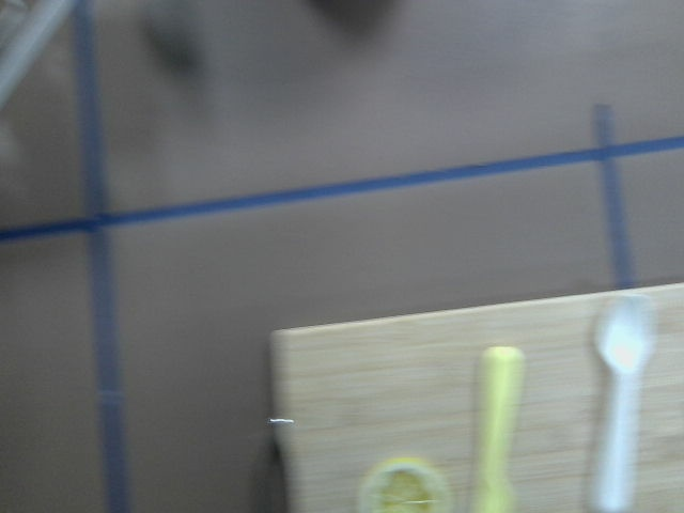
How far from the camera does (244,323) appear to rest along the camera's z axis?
0.385 m

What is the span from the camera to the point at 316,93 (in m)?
0.397

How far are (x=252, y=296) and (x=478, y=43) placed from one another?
27.1cm

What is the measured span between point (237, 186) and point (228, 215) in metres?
0.024

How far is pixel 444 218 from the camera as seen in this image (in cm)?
39.3

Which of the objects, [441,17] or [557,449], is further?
[441,17]

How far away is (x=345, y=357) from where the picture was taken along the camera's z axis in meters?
0.371

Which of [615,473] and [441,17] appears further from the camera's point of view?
[441,17]

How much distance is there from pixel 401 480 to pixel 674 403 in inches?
8.41

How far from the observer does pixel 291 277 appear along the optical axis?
0.388m

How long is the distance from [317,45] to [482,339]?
10.42 inches

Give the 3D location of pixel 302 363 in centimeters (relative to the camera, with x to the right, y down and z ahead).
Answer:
(-2.9, 7.8, 37.1)

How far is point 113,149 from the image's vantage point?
0.393 meters

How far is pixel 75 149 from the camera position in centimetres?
39.2

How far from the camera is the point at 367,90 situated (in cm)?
39.7

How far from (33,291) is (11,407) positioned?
91 millimetres

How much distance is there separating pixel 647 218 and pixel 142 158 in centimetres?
40.3

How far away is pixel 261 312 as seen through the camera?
38.6 centimetres

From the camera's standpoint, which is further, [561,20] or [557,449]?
[561,20]

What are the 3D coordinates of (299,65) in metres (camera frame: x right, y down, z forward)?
(-0.034, -0.155, 0.398)

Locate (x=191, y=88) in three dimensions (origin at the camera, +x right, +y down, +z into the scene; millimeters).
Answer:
(-120, -137, 396)
